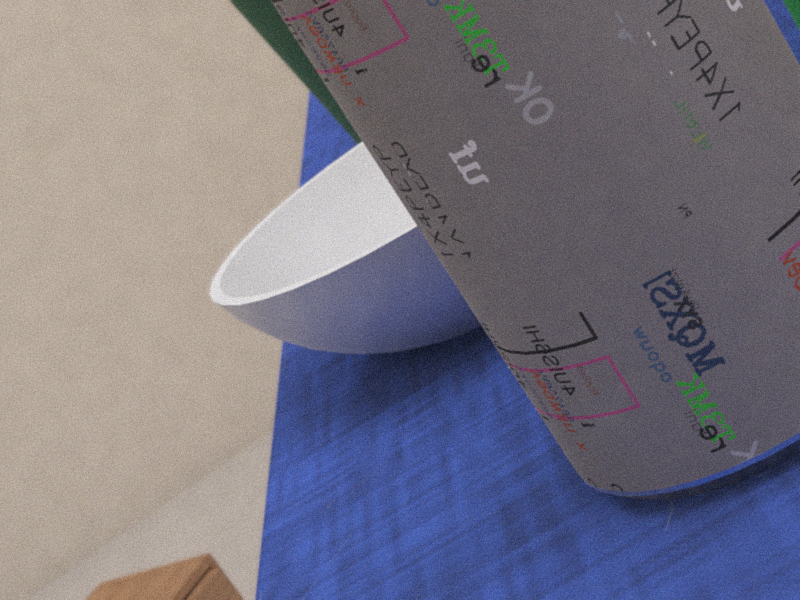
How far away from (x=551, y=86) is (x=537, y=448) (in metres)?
0.100

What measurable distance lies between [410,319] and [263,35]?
0.215 metres

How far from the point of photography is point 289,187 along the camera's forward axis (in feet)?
10.909

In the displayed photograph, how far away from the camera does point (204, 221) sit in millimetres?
3302

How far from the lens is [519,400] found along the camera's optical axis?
349 mm

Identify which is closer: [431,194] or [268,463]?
[431,194]

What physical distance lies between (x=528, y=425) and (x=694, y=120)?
0.342 ft

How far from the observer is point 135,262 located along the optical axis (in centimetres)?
328.9

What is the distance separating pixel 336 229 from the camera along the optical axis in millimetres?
466

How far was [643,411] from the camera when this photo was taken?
261 millimetres

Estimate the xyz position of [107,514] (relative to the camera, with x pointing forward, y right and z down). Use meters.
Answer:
(3.366, -0.581, 0.426)

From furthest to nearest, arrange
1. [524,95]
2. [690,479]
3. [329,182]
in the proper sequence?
[329,182]
[690,479]
[524,95]

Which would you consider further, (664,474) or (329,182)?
(329,182)

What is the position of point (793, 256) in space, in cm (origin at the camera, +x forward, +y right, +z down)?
(25.4, 5.9, -0.7)

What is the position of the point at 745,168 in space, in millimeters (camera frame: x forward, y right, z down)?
(250, 51, -19)

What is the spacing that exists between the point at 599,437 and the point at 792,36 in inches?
9.08

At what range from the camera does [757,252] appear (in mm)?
252

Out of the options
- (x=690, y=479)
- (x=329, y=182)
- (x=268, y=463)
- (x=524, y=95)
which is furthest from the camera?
(x=268, y=463)

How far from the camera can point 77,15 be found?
3.183m

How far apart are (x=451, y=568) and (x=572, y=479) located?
0.027 metres

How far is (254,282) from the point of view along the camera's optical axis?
0.441m

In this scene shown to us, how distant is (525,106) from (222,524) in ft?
9.513
